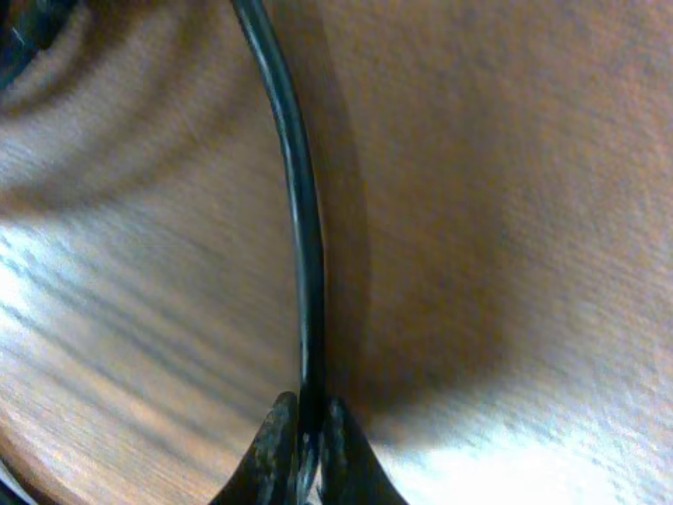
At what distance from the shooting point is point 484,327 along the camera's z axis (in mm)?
91

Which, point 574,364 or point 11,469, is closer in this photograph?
point 574,364

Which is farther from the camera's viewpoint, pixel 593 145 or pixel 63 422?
pixel 63 422

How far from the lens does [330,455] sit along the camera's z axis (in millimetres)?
69

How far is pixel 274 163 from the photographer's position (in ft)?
0.31

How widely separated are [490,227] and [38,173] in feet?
0.34

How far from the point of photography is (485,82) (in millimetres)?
86

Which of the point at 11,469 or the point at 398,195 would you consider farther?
the point at 11,469

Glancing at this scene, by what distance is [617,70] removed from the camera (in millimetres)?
82

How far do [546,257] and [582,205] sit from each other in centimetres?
1.1

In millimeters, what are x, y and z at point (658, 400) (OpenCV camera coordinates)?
(60, 28, 87)

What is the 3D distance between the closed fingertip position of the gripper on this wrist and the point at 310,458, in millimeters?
10

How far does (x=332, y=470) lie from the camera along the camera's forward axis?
0.07 meters

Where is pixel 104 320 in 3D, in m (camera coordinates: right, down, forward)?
(-0.055, 0.016, 0.105)

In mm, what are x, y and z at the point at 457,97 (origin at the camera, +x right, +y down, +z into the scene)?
(23, -29, 87)

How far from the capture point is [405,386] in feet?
0.31

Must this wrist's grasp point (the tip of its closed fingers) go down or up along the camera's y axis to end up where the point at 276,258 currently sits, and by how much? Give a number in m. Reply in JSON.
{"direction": "up", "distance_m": 0.033}

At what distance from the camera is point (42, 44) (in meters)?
0.10

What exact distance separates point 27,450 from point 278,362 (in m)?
0.07

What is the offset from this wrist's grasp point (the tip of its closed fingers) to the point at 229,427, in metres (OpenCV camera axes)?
(-0.020, 0.005, 0.008)

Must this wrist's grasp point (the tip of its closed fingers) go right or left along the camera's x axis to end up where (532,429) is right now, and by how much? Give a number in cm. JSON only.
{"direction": "right", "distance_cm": 4.3}

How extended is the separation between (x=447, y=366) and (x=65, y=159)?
0.10 m

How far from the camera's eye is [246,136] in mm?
95

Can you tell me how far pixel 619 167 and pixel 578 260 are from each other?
1.8 cm
